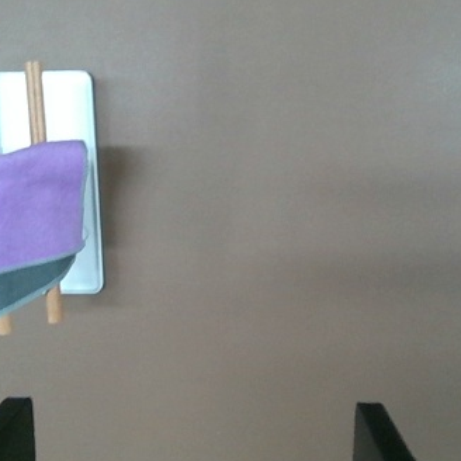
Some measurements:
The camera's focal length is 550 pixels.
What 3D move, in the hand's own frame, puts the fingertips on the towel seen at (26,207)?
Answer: 16.5 centimetres left, 5.2 centimetres up, 30.4 centimetres forward
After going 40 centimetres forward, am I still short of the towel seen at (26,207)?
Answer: no
